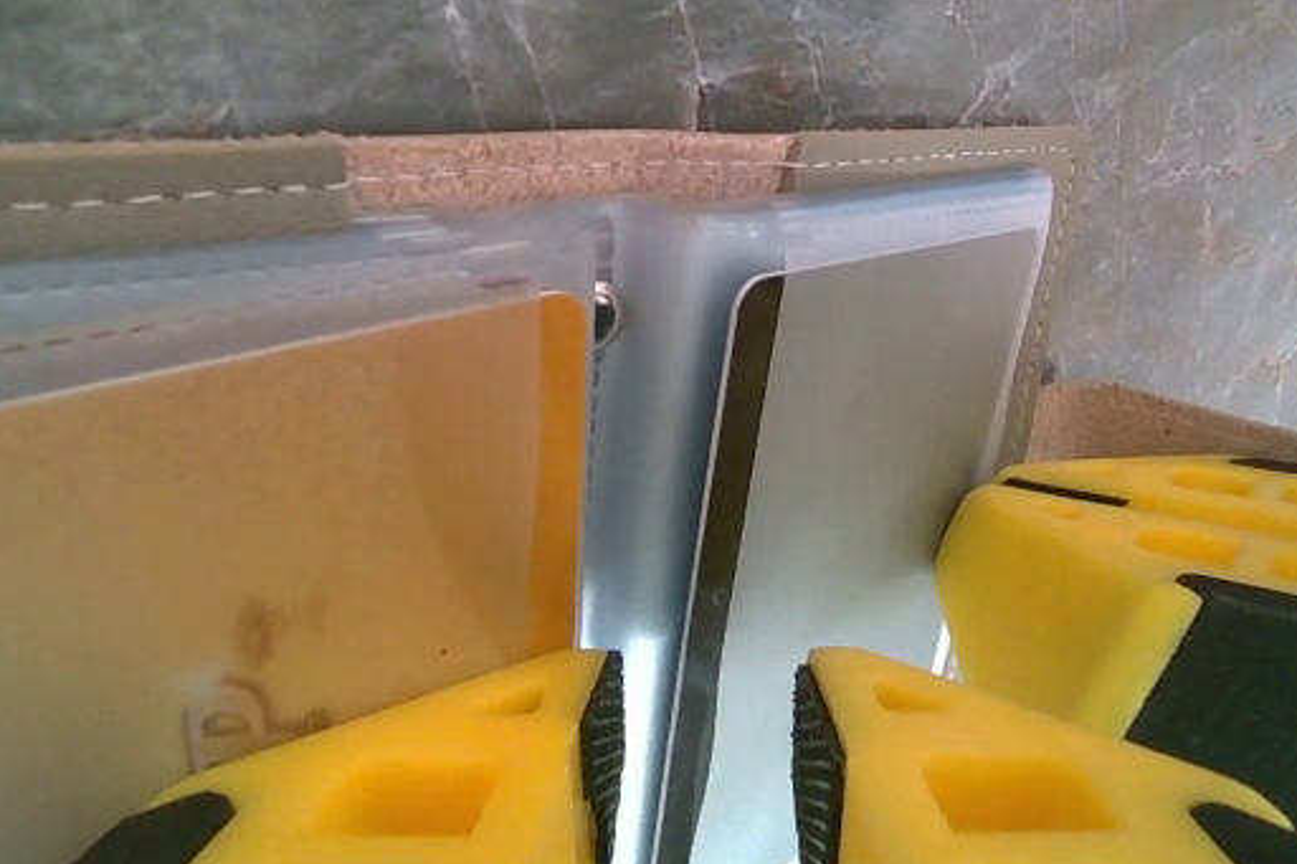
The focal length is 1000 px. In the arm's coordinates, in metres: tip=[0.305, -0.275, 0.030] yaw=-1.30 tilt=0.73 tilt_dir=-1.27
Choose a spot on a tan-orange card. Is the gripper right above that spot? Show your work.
Tan-orange card: at (226, 551)
Going straight down, the gripper lands at: (666, 658)
Gap right in the image: about -0.035 m
Gap up in the image: about 0.031 m
Image right, in the arm's axes = (cos(yaw), sin(yaw)) = (cos(-1.30), sin(-1.30)) = (0.267, -0.964)
Image up, in the arm's axes = (-sin(yaw), cos(yaw)) = (0.964, 0.267)
Move = gap right * image right + gap up * image up = -0.035 * (0.267, -0.964) + 0.031 * (0.964, 0.267) = (0.021, 0.042) m
Goal = tip + move = (0.305, -0.275) + (0.021, 0.042) = (0.326, -0.233) m
Distance to move = sqrt(0.021^2 + 0.042^2) = 0.047 m
Lined up (within 0.02 m)? 0.047 >= 0.02, so no
